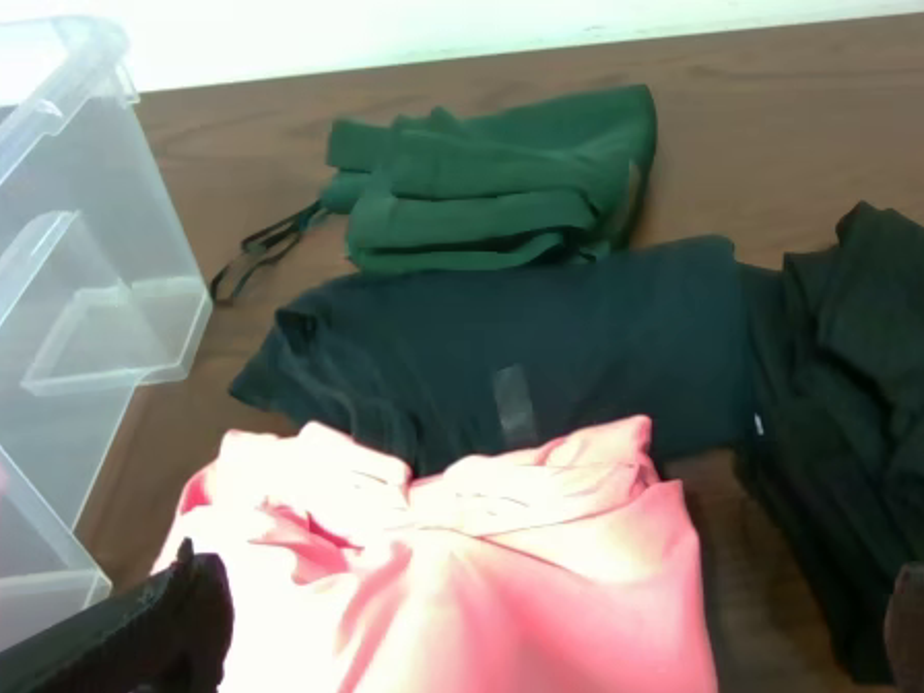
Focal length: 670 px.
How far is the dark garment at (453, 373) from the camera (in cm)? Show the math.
Real span ~ 21.7 cm
Endpoints: (236, 397), (747, 342)
Span in the image = sqrt((747 - 236)**2 + (397 - 342)**2) = 514 px
Depth = focal length * real span / span in the image = 670 * 21.7 / 514 = 28.3 cm
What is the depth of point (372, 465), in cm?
22.9
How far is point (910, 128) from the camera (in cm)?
43.9
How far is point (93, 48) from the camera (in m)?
0.254
